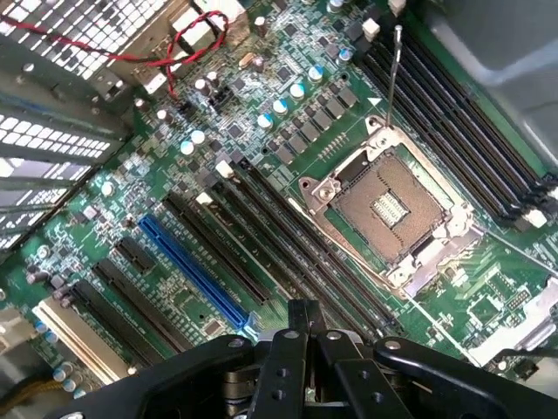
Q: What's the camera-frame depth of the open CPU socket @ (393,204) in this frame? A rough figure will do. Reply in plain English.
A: The open CPU socket @ (393,204) sits 22 cm from the camera.
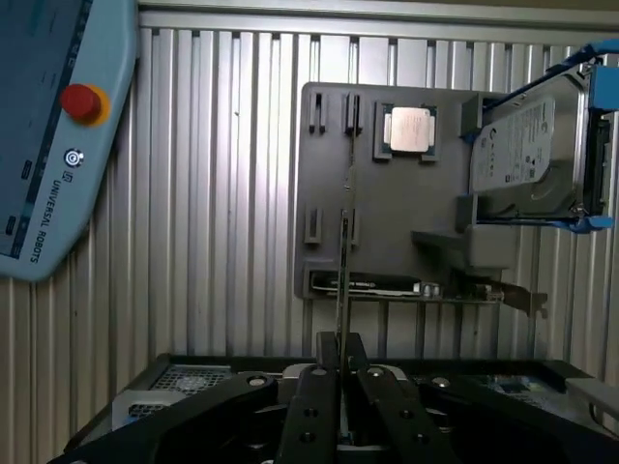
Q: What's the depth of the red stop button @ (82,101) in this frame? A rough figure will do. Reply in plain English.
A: The red stop button @ (82,101) sits 32 cm from the camera.
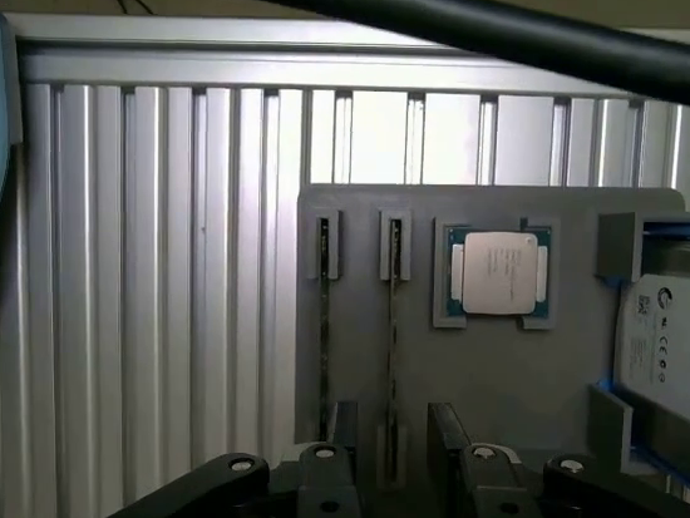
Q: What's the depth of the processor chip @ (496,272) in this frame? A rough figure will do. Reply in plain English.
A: The processor chip @ (496,272) sits 25 cm from the camera.
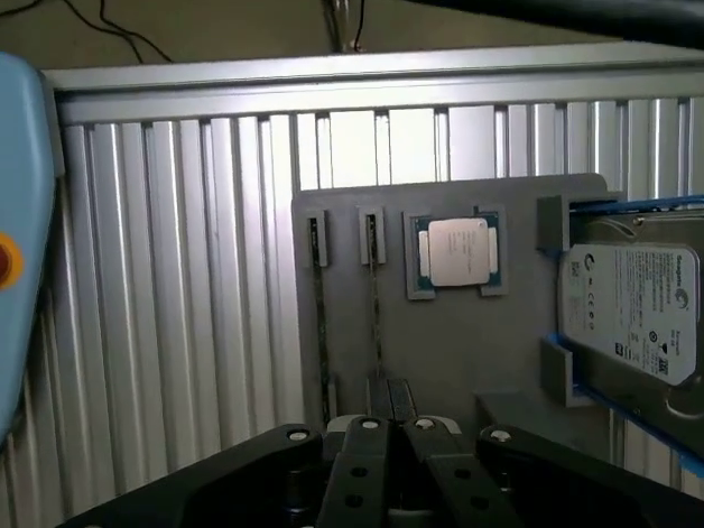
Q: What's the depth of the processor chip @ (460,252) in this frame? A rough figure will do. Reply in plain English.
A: The processor chip @ (460,252) sits 28 cm from the camera.
